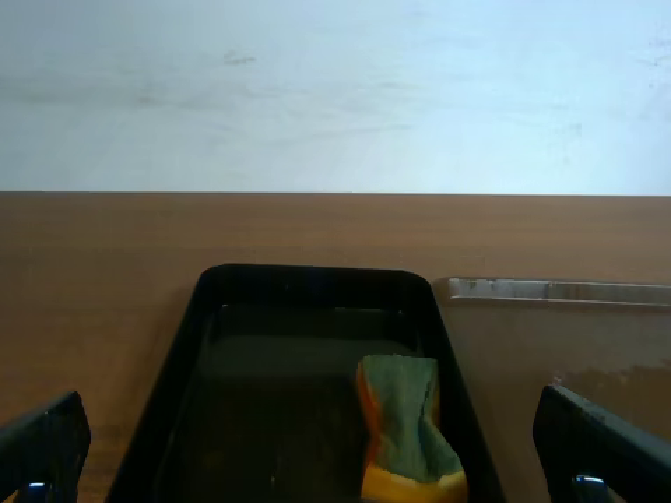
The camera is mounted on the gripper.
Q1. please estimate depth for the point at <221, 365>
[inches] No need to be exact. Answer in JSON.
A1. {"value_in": 13}

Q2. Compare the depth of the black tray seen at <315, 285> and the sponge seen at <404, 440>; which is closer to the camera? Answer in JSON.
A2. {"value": "sponge"}

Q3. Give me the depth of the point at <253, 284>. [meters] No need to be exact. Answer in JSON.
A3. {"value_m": 0.39}

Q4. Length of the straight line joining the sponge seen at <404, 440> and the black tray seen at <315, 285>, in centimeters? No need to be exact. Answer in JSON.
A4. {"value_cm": 17}

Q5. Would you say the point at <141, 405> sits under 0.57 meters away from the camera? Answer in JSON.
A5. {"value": true}

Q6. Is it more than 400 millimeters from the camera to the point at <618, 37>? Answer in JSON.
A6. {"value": true}

